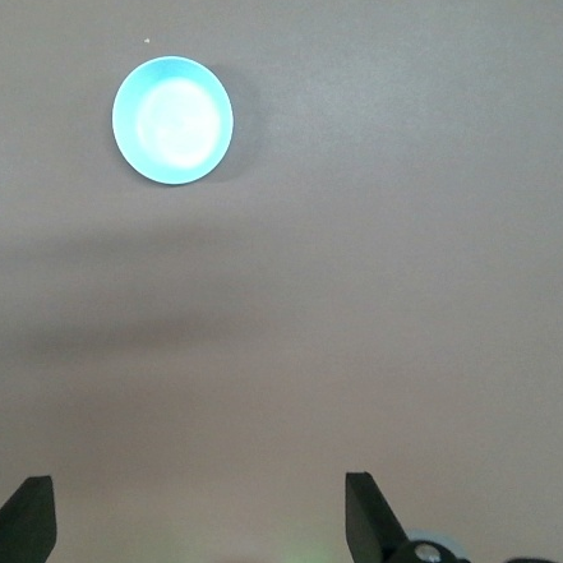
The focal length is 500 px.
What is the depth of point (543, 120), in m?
0.52
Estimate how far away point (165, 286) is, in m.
0.57
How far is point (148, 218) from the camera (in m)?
0.55
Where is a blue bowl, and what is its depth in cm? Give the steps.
Pixel: (172, 119)
Edges: (128, 75), (217, 165)
Span in the image = sqrt((217 - 128)^2 + (165 - 75)^2) = 127 px
Physical span: about 12.6 cm
Distance from the camera = focal length * physical span / span in the image = 500 * 12.6 / 127 = 49.6 cm
